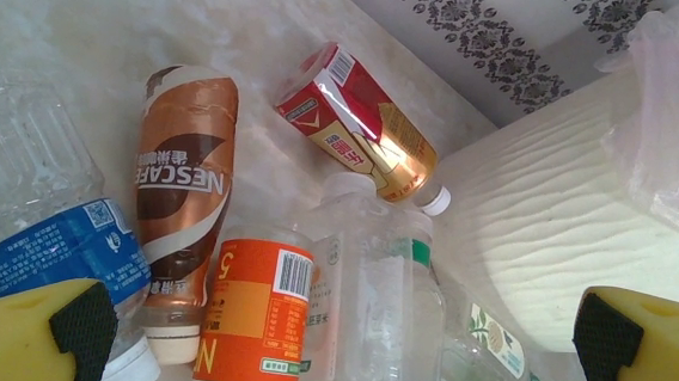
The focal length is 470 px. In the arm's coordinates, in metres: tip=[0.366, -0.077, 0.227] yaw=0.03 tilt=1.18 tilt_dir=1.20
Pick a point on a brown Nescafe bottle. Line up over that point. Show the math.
Brown Nescafe bottle: at (184, 172)
Where the gripper would land: (41, 375)
Error right in the picture ≈ 0.026 m
Error up in the picture ≈ 0.098 m
Picture right, in the arm's axes = (cos(yaw), sin(yaw)) = (cos(0.03), sin(0.03)) = (1.000, 0.030)
Picture up, in the arm's axes = (-sin(yaw), cos(yaw)) = (-0.030, 1.000)
Move = error right × picture right + error up × picture up = 0.026 × (1.000, 0.030) + 0.098 × (-0.030, 1.000) = (0.023, 0.099) m
Goal = tip + move = (0.366, -0.077) + (0.023, 0.099) = (0.389, 0.022) m
Distance to move = √(0.023² + 0.099²) = 0.102 m
Lined up before the move (within 0.02 m)? 0.102 ≥ 0.02, so no
